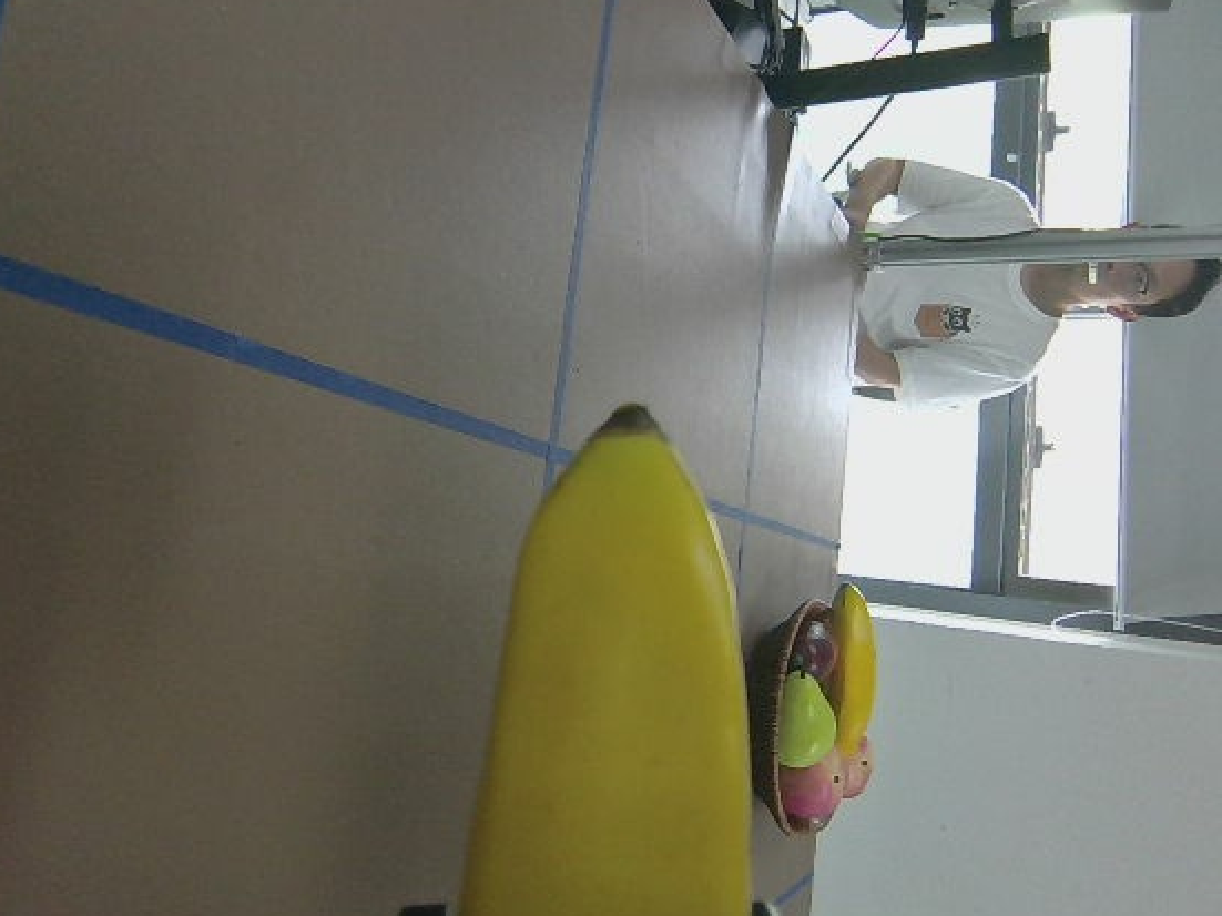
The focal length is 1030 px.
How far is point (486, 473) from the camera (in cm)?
56.9
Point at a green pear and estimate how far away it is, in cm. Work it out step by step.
Pixel: (806, 713)
Edges: (807, 673), (807, 766)
Size in pixels = 766 − 673 = 93 px
True size ≈ 8.2 cm
Distance = focal length × true size ÷ size in pixels = 1030 × 8.2 ÷ 93 = 90.8 cm
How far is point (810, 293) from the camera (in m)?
1.144
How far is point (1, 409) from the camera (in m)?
0.320
